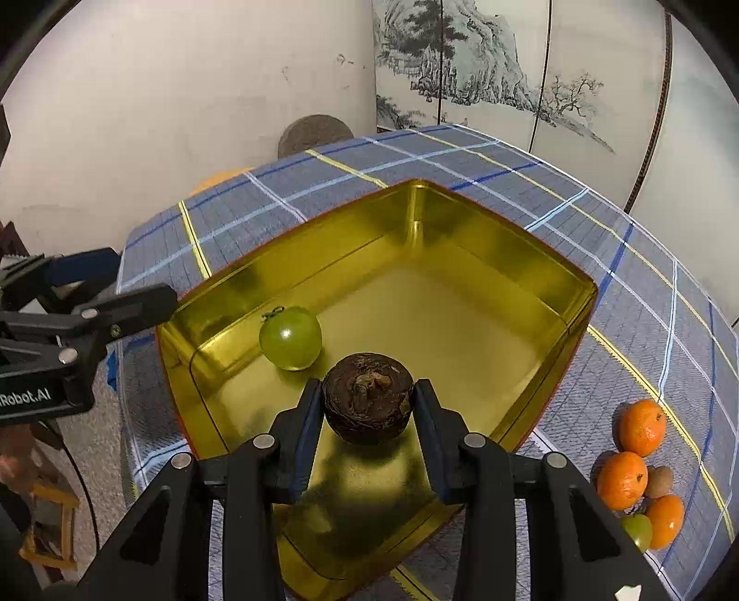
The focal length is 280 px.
Guess how far the green tomato at (291, 341) is from the lens. (in centimetres)
14.9 cm

Depth reading at the dark brown round fruit at (368, 389)? (in centimetres)
10.6 cm

Verify: width of the dark brown round fruit at (368, 389) > 2 cm?
yes

